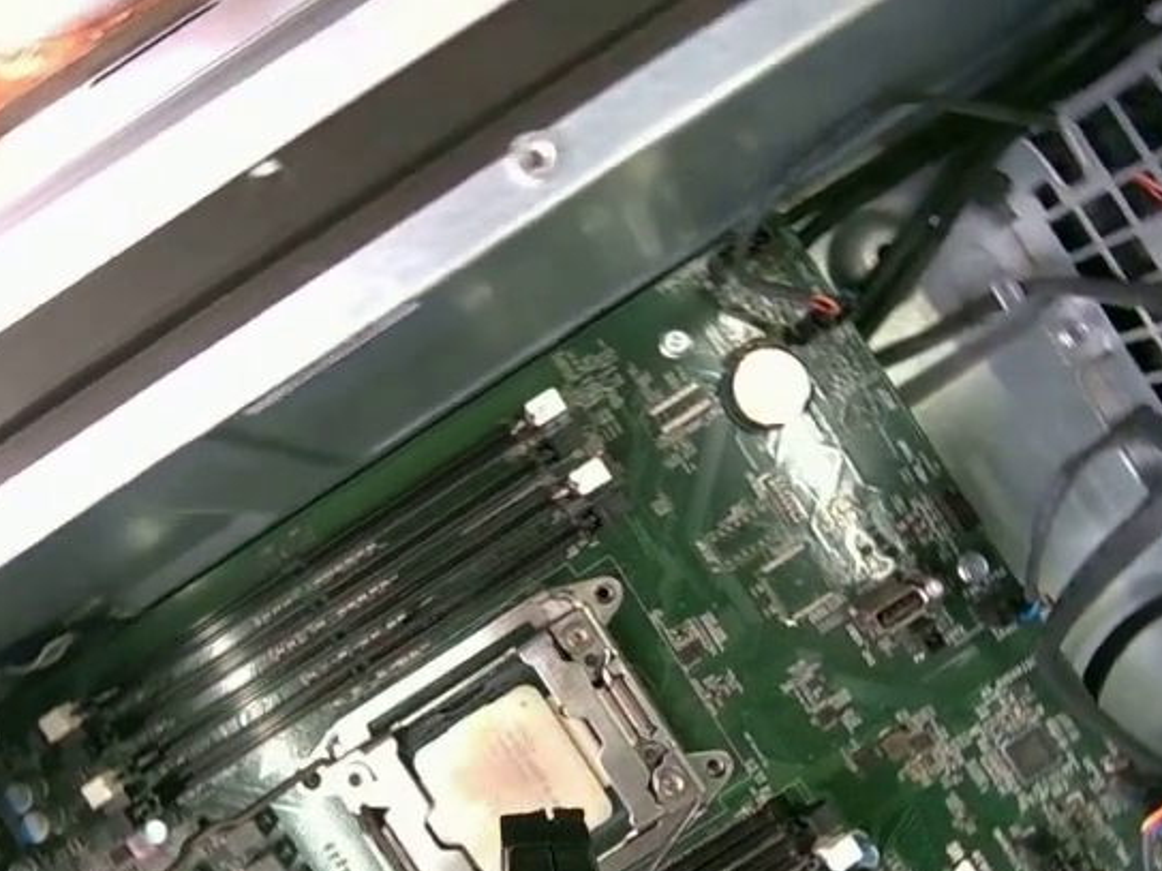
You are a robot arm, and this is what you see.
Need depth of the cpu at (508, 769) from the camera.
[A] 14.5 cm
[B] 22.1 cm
[B] 22.1 cm
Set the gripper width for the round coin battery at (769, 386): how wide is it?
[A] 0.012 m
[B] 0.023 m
[B] 0.023 m
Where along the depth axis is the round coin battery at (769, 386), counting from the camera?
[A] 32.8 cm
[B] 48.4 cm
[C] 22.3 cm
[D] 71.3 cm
[C] 22.3 cm
